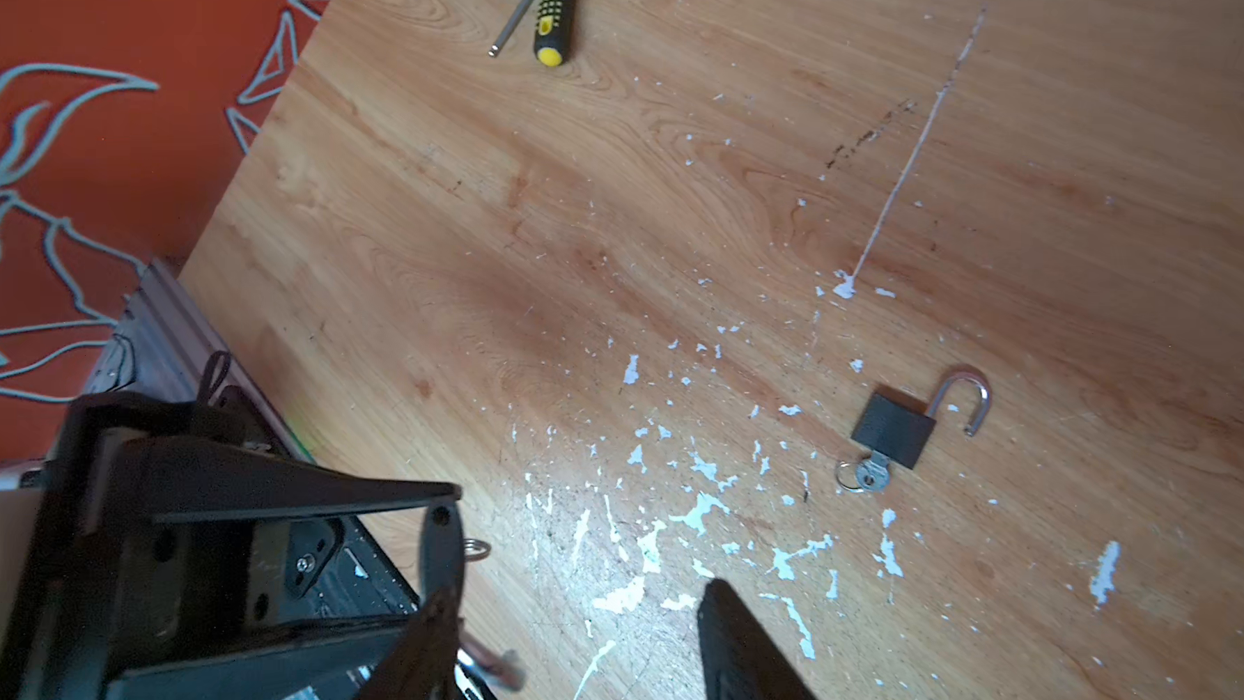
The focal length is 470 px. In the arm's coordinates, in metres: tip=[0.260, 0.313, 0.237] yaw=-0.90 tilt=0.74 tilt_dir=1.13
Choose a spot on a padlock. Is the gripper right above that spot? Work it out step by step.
Padlock: pixel (892, 429)
Spot straight below the gripper: (710, 484)
Error right in the picture ≈ 0.100 m
Error up in the picture ≈ 0.031 m
Picture right, in the arm's axes = (cos(yaw), sin(yaw)) = (cos(-0.90), sin(-0.90)) = (0.622, -0.783)
Picture up, in the arm's axes = (-sin(yaw), cos(yaw)) = (0.783, 0.622)
Move = error right × picture right + error up × picture up = 0.100 × (0.622, -0.783) + 0.031 × (0.783, 0.622) = (0.086, -0.059) m
New position = tip + move = (0.260, 0.313) + (0.086, -0.059) = (0.346, 0.254) m
Length of the move = √(0.086² + (-0.059)²) = 0.104 m
Lined up (within 0.02 m)? 0.104 ≥ 0.02, so no
